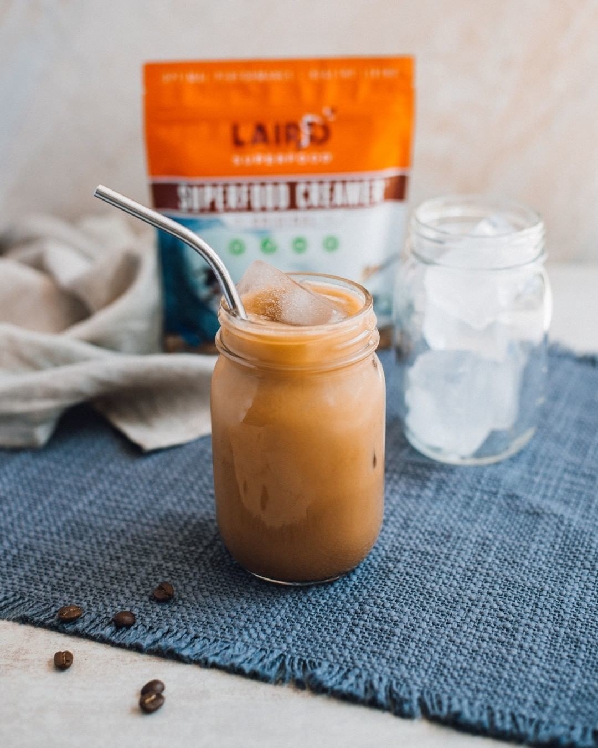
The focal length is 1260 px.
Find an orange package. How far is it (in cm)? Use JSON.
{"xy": [279, 173], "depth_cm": 80.9}
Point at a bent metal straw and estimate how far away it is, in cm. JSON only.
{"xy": [180, 235], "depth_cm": 56.7}
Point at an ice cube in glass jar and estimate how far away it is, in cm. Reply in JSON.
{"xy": [283, 298], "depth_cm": 58.9}
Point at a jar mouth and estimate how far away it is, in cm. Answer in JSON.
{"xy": [300, 337], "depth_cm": 56.8}
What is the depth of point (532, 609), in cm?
59.7
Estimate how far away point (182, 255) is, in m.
0.82
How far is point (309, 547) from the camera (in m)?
0.60
